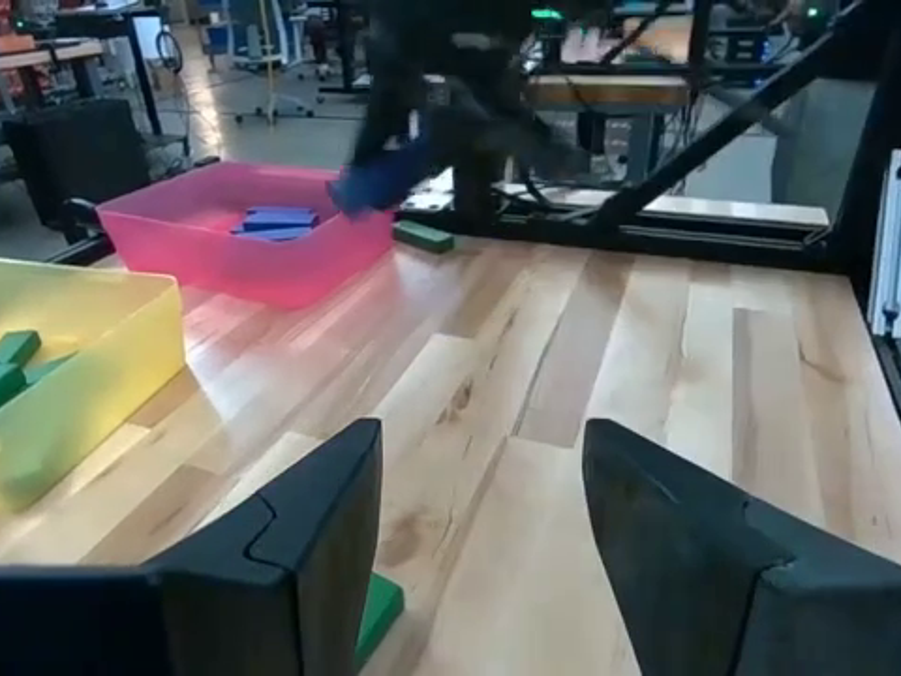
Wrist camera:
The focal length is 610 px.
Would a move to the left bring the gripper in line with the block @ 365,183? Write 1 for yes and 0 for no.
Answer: 1
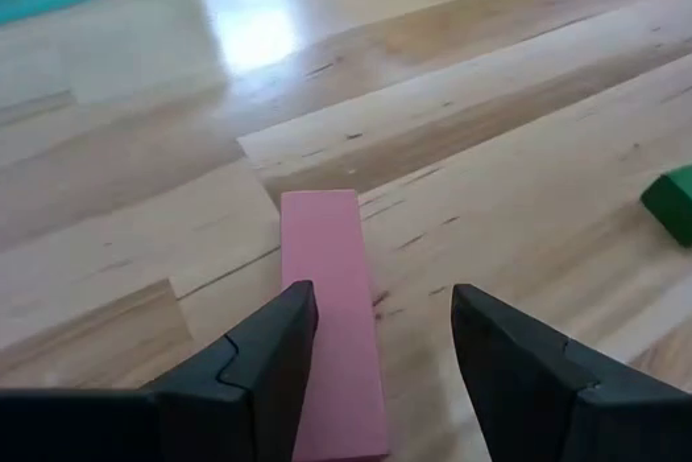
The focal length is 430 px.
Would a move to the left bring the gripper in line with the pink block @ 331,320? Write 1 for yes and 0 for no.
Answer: 1
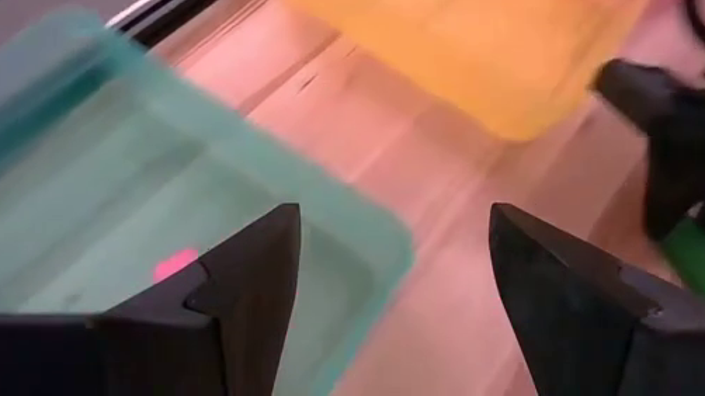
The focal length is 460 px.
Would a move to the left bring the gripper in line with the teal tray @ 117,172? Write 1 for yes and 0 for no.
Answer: 1
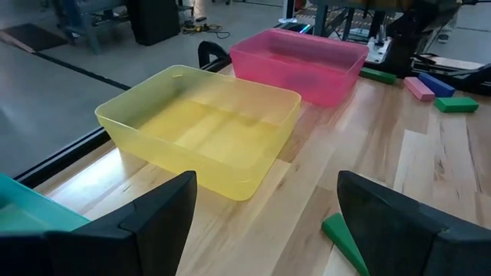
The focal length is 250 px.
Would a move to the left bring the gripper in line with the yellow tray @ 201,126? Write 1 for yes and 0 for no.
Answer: 1
